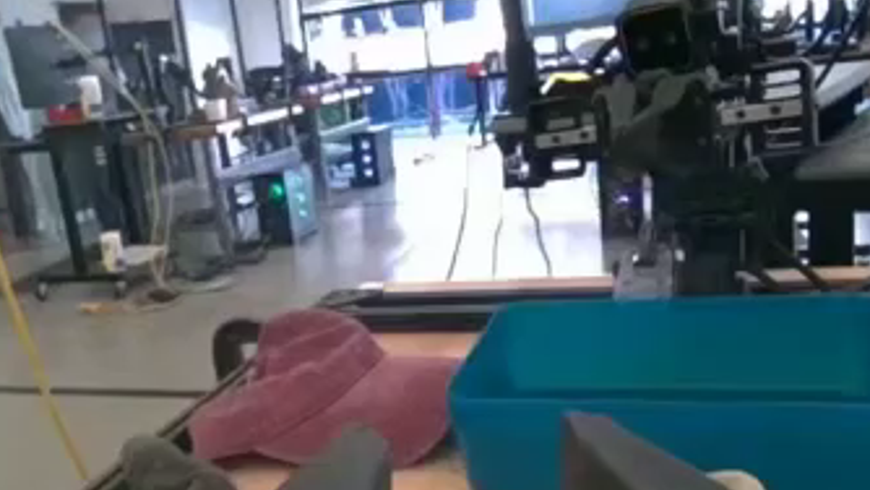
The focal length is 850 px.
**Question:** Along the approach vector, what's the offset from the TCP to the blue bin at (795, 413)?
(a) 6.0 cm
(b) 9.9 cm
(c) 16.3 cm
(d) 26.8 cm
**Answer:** d

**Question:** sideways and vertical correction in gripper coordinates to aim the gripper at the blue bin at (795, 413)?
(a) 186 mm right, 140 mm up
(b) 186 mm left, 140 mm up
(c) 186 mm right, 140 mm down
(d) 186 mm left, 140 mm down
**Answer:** c

